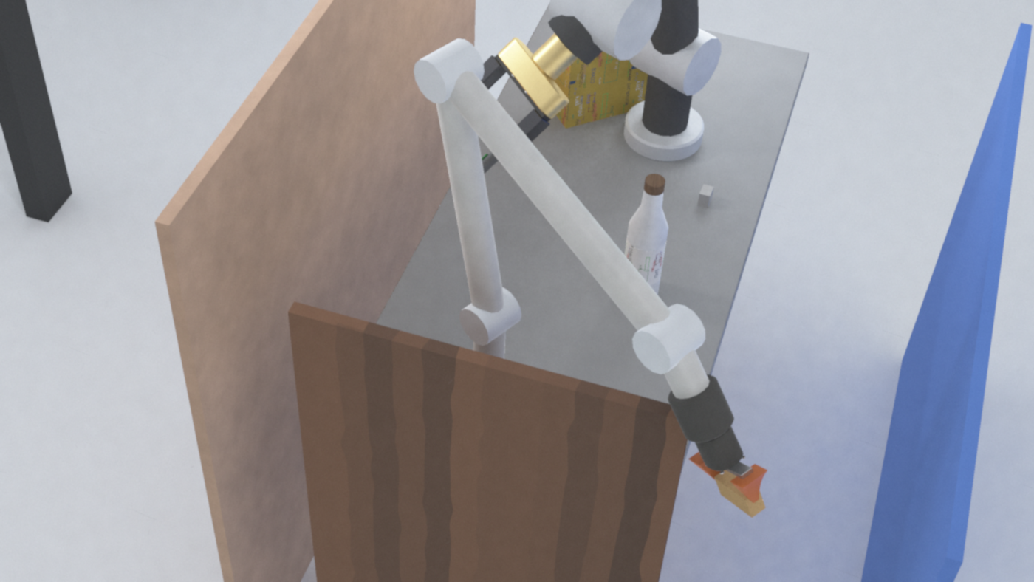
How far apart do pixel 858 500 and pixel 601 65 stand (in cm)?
108.8

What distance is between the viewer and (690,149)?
2492mm

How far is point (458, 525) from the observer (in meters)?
2.061

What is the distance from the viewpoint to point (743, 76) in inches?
105.27

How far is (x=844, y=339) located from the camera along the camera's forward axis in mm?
3254

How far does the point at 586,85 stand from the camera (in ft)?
8.188

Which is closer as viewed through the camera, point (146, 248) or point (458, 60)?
point (458, 60)

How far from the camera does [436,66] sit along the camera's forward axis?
172.4cm

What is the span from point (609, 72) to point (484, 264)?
710 mm

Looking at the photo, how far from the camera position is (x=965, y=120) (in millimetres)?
3820

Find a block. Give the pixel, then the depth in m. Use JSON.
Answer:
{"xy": [705, 196], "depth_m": 2.402}

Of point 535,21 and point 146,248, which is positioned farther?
point 535,21

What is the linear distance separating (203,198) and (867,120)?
2358 mm

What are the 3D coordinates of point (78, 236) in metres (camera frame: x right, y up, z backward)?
(-1.026, 0.127, -3.382)

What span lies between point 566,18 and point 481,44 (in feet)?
6.692

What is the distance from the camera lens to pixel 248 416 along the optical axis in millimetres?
2252

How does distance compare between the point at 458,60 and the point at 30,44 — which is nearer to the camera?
the point at 458,60

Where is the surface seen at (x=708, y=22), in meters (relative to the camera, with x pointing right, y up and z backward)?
(0.541, 0.757, -4.078)
